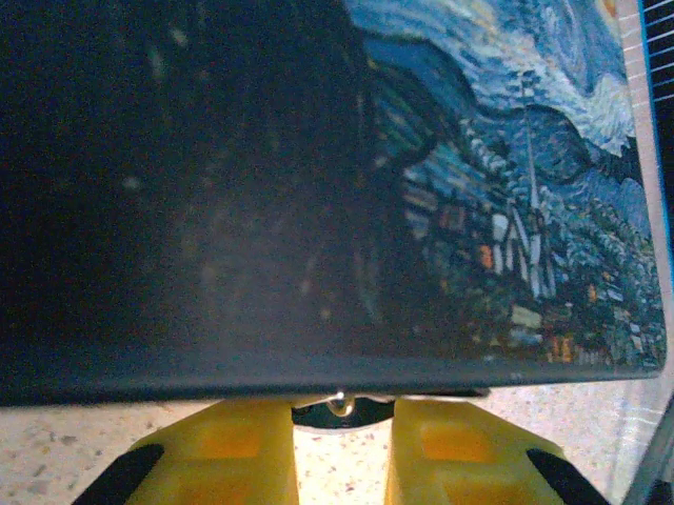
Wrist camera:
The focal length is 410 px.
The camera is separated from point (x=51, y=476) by 9.0 cm.
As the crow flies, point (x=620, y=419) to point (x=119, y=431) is 38.5 cm.
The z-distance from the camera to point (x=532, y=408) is 23.8 cm.
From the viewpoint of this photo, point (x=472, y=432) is 6.6 cm away.
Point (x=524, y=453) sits 6.1 cm from the camera.
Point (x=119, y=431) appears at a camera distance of 9.9 cm.
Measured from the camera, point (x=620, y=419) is 33.6 cm away.
